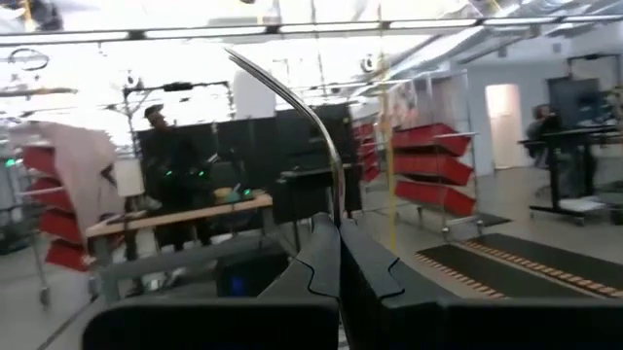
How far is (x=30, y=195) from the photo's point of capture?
298.6 cm

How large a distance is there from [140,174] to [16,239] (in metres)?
4.736

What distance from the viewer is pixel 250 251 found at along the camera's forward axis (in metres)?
2.172

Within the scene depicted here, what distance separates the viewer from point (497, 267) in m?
2.453

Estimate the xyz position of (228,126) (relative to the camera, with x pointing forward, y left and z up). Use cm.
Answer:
(293.3, 79.7, 47.7)

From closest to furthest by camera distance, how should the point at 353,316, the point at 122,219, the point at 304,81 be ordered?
the point at 353,316, the point at 122,219, the point at 304,81

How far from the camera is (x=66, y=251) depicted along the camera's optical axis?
308.6cm

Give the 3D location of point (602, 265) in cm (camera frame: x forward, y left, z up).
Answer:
(223.0, -205.3, -62.6)

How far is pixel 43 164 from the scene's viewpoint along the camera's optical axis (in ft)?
9.974

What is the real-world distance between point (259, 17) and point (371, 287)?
13.854 ft

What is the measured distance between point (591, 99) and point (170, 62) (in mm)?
4535

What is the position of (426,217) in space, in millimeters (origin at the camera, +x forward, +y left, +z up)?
(4078, -1457, -506)

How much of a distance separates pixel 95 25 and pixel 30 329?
117.95 inches

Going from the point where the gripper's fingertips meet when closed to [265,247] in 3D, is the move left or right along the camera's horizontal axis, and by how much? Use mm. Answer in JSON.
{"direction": "left", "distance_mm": 350}

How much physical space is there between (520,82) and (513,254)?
11.798 ft

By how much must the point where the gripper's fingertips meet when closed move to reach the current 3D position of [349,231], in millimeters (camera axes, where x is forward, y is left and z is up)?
(-17, 0, 3)

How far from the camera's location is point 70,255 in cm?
308.9

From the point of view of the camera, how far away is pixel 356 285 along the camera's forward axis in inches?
2.81

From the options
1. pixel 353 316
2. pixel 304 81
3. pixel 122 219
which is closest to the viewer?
pixel 353 316

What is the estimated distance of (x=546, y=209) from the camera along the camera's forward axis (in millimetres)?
3453

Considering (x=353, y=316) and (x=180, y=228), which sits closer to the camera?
(x=353, y=316)

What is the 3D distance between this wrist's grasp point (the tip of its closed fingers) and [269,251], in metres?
2.105

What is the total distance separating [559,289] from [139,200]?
289.3cm

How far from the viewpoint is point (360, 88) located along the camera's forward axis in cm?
427.5

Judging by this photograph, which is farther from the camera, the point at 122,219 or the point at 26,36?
the point at 26,36

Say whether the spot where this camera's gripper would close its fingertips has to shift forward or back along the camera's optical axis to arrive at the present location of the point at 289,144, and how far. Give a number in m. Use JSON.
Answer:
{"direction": "forward", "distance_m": 2.367}
